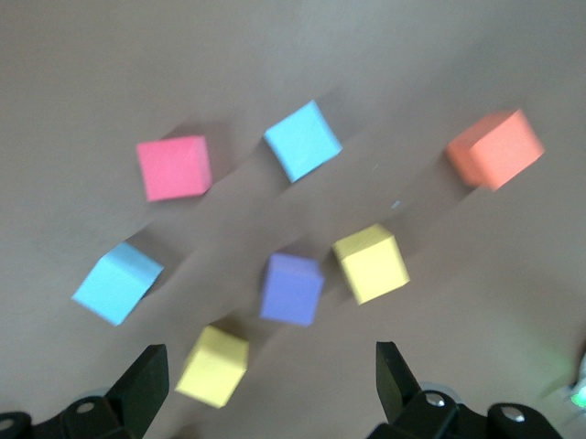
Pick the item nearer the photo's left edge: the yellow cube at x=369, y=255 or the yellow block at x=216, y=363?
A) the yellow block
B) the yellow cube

A

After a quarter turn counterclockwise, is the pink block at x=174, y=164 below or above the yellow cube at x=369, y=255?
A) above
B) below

B

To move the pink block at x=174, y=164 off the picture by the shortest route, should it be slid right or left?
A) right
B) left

B

